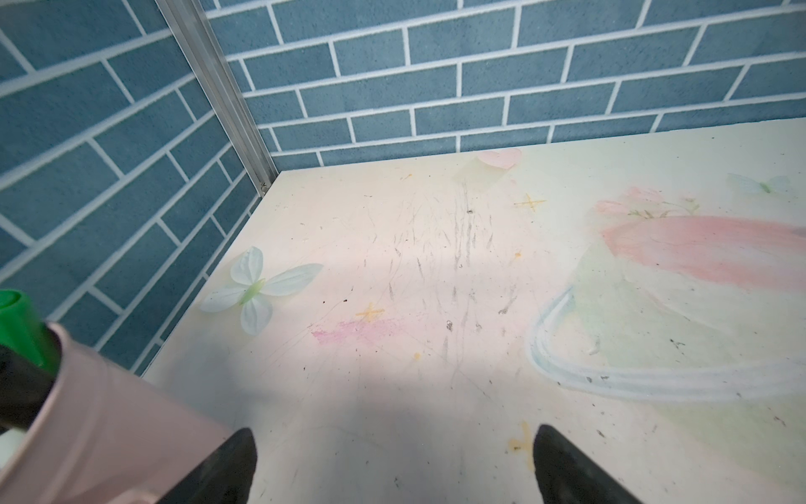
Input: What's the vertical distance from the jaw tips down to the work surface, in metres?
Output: roughly 0.086 metres
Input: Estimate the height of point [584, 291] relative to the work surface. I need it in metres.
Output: roughly 0.000 metres
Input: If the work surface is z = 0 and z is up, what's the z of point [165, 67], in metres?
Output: roughly 0.144 metres
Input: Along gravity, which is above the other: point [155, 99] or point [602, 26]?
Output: point [155, 99]
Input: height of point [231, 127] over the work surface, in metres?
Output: roughly 0.064 metres
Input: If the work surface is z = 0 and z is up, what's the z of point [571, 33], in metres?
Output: roughly 0.098 metres
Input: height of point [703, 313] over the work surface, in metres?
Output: roughly 0.000 metres
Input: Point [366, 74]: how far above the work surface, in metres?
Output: roughly 0.091 metres
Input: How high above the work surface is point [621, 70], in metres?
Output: roughly 0.056 metres
